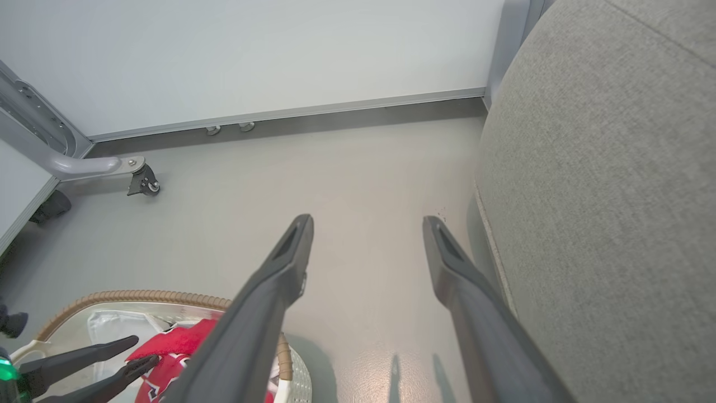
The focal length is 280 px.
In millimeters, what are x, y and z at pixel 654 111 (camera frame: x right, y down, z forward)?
(142, -42, 124)

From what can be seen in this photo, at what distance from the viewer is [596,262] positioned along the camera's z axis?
0.471ft

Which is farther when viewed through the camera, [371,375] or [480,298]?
[371,375]

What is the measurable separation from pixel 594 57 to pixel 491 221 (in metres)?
0.170

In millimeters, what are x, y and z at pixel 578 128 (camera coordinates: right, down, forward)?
(132, -43, 161)

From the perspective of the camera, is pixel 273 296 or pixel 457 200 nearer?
pixel 273 296

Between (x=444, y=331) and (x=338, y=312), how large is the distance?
0.143 m

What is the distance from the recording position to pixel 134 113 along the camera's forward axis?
585 millimetres

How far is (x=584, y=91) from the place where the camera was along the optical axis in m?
0.161

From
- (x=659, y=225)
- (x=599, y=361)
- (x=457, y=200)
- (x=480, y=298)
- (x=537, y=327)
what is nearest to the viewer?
(x=480, y=298)

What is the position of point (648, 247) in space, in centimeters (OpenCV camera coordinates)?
(13.0, 2.1, 11.7)

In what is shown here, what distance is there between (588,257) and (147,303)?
1.262ft

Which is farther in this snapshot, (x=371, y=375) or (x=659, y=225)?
(x=371, y=375)

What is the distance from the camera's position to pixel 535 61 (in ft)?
0.692

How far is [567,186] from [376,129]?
1.574 ft

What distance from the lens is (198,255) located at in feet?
1.579

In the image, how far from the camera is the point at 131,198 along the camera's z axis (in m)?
0.600

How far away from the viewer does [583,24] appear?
175 mm

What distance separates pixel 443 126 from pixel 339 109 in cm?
22.4

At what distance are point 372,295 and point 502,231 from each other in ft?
0.674

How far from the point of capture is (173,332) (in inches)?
10.20

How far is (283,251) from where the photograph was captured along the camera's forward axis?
0.292 feet

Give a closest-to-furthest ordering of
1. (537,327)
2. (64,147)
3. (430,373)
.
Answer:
(537,327)
(430,373)
(64,147)
